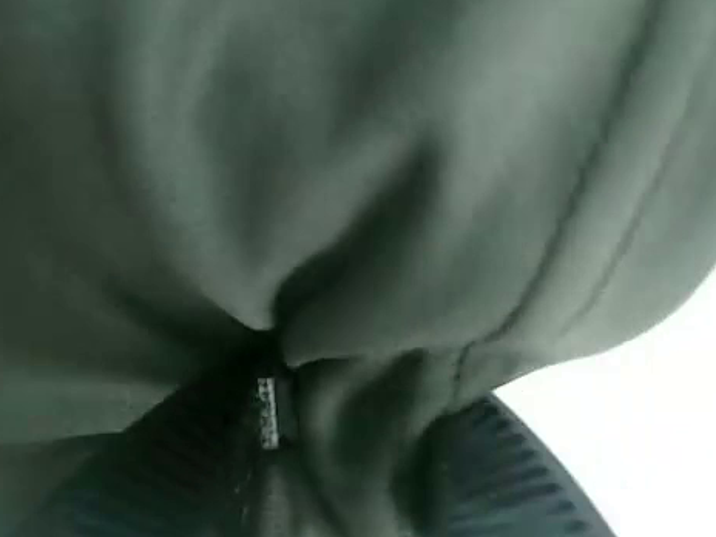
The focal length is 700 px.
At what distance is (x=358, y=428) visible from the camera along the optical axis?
0.107 metres

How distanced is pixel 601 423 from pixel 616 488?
0.066 feet

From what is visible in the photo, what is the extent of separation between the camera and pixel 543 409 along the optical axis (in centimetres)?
11.1

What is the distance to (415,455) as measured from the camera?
4.07 inches

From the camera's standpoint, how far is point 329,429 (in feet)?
0.353

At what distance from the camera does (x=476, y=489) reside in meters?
0.093

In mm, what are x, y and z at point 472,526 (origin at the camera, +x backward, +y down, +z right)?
(-87, 32, 14)

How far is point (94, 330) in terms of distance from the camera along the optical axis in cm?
11.1

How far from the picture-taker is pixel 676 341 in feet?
0.331

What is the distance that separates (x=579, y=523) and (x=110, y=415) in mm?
76

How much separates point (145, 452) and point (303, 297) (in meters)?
0.031

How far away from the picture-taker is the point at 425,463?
0.101 m

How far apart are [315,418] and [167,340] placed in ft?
0.090

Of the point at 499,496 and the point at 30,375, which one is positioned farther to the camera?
the point at 30,375

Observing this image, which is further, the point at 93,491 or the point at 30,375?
the point at 30,375

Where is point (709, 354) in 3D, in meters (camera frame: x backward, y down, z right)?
(-0.102, 0.012, 0.049)

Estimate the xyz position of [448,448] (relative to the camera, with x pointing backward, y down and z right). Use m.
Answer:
(-0.101, 0.025, 0.013)

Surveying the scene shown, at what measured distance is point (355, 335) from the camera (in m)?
0.100

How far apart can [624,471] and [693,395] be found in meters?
0.022

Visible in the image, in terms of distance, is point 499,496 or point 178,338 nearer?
point 499,496
